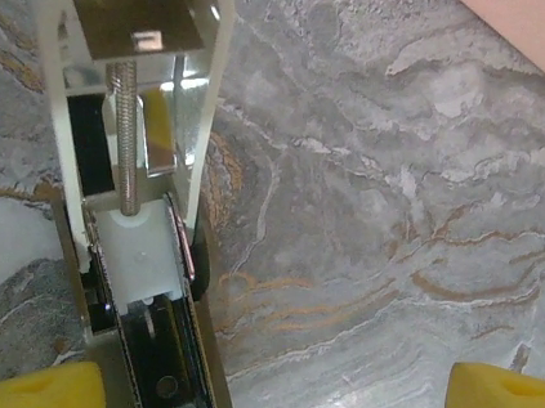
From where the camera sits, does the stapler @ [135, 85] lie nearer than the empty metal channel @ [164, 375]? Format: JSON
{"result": true}
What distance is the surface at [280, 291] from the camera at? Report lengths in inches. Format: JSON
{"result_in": 5.1}
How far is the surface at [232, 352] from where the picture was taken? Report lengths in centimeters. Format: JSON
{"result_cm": 12.4}
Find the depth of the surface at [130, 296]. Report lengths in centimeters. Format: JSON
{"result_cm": 9.6}
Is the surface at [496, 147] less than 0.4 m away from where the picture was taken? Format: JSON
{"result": true}
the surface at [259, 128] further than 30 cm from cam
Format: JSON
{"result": false}
